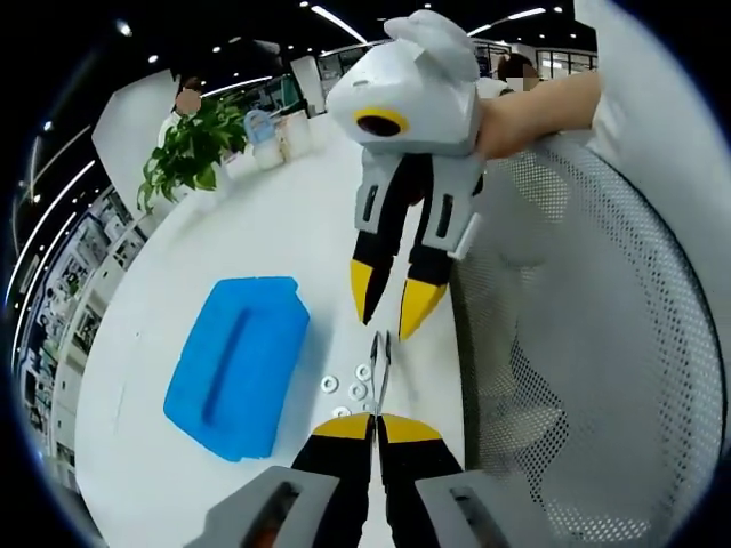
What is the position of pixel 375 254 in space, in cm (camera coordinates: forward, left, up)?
(16.5, 0.3, 2.8)

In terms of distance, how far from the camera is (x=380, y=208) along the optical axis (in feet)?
0.514

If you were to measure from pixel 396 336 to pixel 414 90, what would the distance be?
188 mm

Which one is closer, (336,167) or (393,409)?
(393,409)

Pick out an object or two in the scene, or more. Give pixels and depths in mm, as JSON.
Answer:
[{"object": "washers", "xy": [355, 391], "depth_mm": 191}, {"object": "silver tweezers", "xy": [387, 356], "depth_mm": 203}]

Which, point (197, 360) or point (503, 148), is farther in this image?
point (197, 360)

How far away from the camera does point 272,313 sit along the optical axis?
25.6cm

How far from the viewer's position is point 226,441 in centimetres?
15.0

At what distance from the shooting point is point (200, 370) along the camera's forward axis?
19.9cm

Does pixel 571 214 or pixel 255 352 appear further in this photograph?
pixel 255 352

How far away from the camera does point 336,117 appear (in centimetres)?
9.7

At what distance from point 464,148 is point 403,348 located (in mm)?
162

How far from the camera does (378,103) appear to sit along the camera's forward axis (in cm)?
8.2

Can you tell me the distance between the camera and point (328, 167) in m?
0.498

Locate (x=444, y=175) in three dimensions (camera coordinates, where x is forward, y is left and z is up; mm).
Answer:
(129, -39, 72)

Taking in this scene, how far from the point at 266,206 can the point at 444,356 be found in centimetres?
45.5

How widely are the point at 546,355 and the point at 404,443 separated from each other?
0.155m

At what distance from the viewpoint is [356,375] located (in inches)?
7.87
